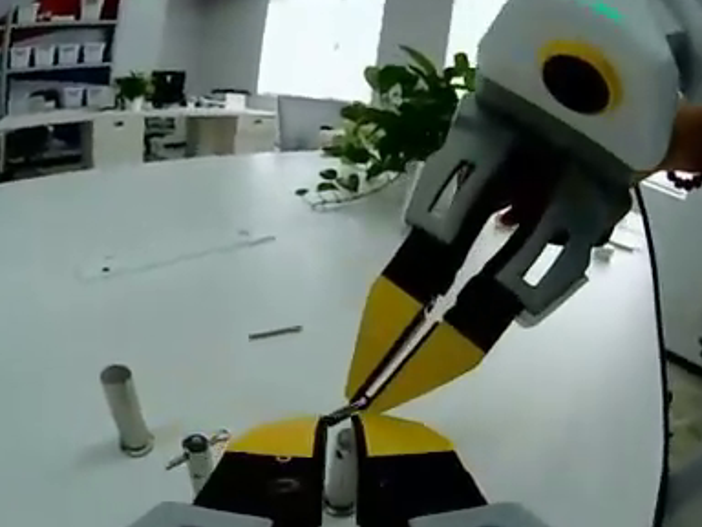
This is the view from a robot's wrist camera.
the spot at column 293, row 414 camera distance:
11 in
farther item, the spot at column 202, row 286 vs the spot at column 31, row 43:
the spot at column 31, row 43
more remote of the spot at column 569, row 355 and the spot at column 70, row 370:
the spot at column 569, row 355
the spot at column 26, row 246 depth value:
16 in
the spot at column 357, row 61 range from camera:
124 in
